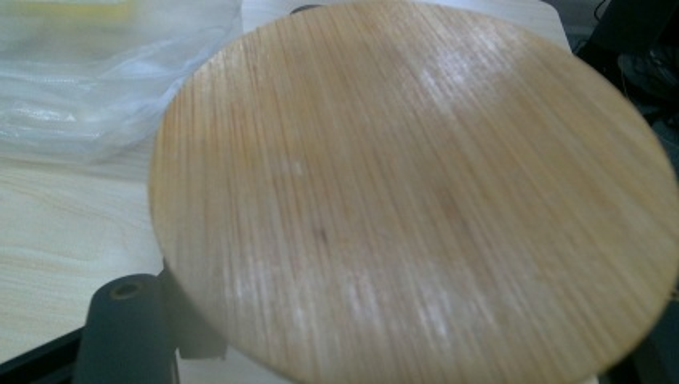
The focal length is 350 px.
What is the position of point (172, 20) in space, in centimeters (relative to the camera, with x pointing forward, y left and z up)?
(34.7, 16.7, 17.2)

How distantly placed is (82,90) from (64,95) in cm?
1.1

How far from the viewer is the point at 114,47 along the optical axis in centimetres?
32.7

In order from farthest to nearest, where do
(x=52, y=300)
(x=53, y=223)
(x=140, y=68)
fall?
(x=140, y=68) > (x=53, y=223) > (x=52, y=300)

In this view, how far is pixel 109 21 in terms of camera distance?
0.340m

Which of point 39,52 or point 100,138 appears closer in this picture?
point 100,138

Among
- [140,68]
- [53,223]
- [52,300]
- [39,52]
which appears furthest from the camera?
[39,52]

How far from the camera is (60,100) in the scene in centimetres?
22.4

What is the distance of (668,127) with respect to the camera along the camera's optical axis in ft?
3.771

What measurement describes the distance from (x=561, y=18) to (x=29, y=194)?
6.017ft

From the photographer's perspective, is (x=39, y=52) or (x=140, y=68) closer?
(x=140, y=68)

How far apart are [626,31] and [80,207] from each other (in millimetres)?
1455

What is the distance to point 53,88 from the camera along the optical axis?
0.220m

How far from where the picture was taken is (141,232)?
212 mm

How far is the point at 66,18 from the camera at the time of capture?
339mm

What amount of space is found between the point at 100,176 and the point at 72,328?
103 mm

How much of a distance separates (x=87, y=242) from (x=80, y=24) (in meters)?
0.254

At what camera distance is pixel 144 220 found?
0.217 metres

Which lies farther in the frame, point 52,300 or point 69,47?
point 69,47

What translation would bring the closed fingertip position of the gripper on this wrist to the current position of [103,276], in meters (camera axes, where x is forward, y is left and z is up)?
(0.084, 0.143, -0.041)

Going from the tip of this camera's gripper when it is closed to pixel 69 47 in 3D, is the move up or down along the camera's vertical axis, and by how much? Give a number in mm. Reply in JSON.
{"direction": "up", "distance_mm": 143}

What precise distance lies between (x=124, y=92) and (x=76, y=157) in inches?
2.26

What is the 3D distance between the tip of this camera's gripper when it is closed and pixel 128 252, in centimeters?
16.5

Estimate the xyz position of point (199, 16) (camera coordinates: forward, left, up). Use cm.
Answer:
(34.8, 14.0, 17.6)

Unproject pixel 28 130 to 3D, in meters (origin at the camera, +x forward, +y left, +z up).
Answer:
(0.228, 0.205, 0.040)

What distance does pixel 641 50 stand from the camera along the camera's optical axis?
3.505 feet
